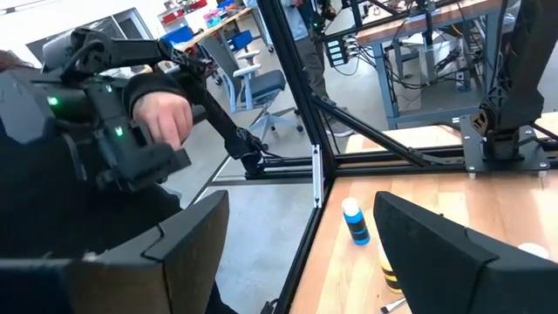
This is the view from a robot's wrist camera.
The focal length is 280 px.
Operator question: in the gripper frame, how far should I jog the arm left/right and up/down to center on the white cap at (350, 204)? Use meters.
Right by 0.120 meters, down by 0.209 meters
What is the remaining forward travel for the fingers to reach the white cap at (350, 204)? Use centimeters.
About 35.4 centimeters
